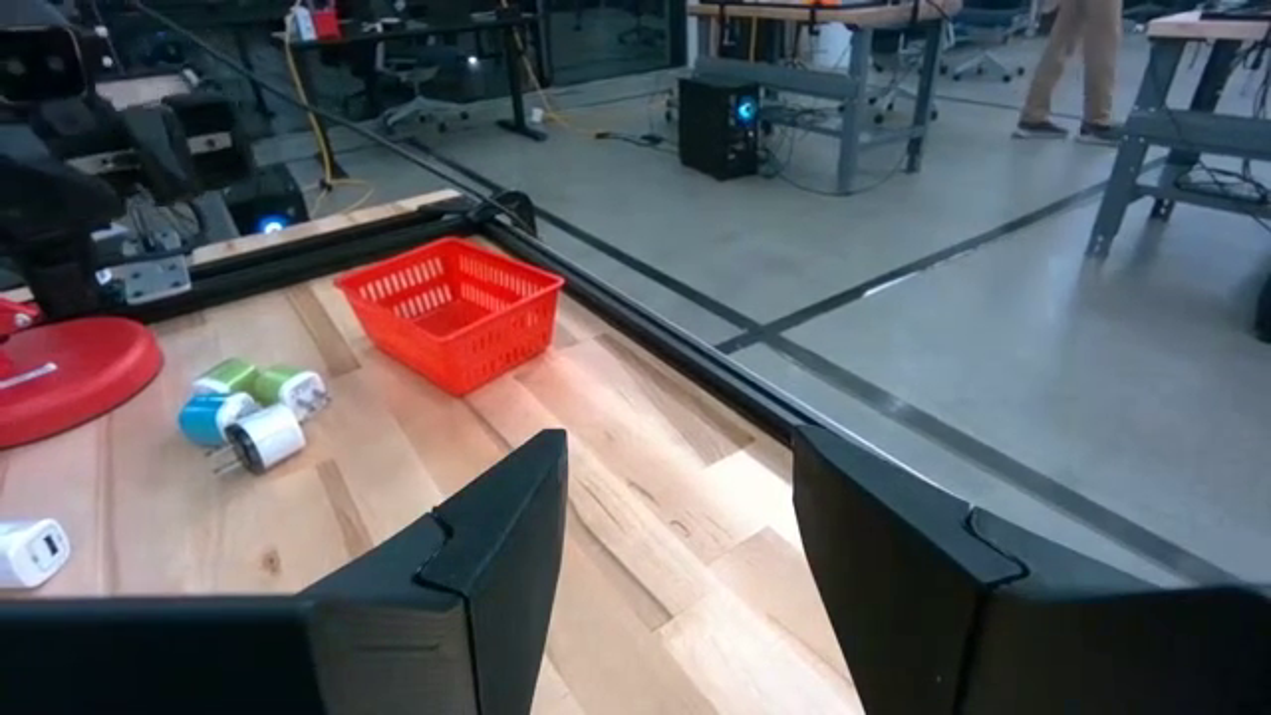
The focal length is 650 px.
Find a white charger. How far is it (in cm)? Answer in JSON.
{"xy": [32, 539], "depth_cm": 32.7}
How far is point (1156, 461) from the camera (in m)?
1.55
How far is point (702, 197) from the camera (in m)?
3.29
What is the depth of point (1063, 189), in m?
3.12
